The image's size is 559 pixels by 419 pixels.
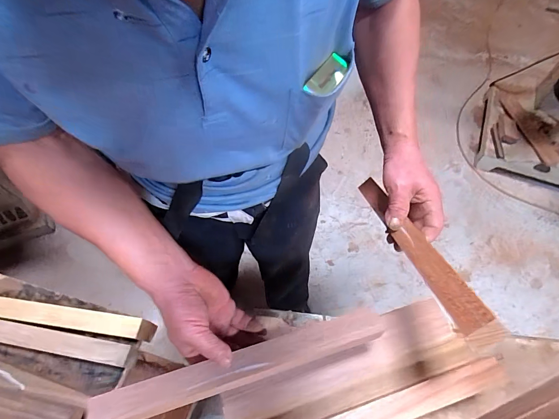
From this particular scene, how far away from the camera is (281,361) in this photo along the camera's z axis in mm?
349

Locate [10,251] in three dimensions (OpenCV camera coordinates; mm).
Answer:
(-1086, 169, 1262)

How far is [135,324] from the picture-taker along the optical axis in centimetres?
48.5

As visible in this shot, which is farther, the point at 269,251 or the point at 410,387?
the point at 269,251

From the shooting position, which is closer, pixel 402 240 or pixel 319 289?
pixel 402 240

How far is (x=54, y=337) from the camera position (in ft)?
1.571

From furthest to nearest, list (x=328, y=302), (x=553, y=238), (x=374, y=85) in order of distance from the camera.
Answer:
(x=553, y=238), (x=328, y=302), (x=374, y=85)

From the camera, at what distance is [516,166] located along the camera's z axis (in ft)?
4.806

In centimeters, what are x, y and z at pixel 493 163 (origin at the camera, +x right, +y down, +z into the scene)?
(104.3, -22.3, 152.4)

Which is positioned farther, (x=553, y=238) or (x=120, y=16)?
(x=553, y=238)

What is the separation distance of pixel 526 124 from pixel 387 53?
1.554m

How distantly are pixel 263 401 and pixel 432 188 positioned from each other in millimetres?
348

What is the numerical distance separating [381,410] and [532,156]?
1.547 m

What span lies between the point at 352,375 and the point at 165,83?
40.5cm

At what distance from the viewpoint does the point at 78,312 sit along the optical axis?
51.3 centimetres

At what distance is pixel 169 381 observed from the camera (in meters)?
0.340

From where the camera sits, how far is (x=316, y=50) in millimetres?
264

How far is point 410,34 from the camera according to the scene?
0.404m

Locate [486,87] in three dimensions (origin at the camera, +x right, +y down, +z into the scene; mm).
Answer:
(1181, -694, 1786)

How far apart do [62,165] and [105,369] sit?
13.05 inches

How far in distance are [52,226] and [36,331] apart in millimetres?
1116

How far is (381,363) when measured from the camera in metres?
0.416

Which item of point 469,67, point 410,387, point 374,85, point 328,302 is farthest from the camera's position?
point 469,67
